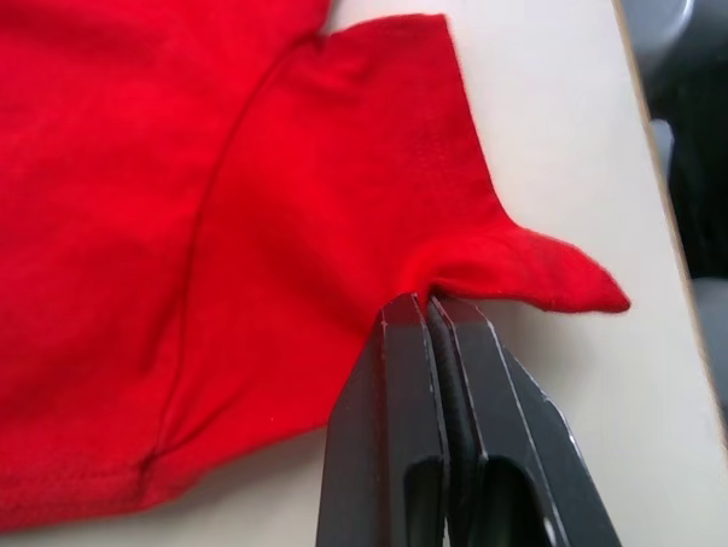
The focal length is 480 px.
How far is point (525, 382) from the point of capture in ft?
0.214

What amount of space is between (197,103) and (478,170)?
0.284 ft

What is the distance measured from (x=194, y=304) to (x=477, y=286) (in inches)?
2.73

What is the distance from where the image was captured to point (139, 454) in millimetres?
101

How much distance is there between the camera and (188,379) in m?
0.108

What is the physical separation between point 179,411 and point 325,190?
0.064 meters

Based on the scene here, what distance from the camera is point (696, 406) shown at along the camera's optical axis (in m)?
0.120

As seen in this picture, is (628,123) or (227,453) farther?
(628,123)

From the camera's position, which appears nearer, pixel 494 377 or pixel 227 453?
pixel 494 377

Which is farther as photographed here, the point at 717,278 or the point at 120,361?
the point at 717,278

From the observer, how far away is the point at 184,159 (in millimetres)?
136

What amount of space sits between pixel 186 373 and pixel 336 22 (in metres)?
0.128

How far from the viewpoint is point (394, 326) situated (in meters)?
0.074

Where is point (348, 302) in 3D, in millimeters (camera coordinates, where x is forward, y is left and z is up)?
(110, 4, -7)

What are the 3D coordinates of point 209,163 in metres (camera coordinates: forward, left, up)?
(0.135, 0.044, 0.031)

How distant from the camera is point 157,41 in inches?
5.94

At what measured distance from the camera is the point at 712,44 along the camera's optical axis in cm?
29.6

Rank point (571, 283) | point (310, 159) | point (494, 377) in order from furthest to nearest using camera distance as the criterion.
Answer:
point (310, 159)
point (571, 283)
point (494, 377)

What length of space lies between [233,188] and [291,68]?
0.149ft

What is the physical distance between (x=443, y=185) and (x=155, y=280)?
7.9 centimetres

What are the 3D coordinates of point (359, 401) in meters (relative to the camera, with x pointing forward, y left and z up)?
(0.065, 0.001, -0.017)

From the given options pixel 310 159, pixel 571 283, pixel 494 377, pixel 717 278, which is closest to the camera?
pixel 494 377

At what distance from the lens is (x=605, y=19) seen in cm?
16.6
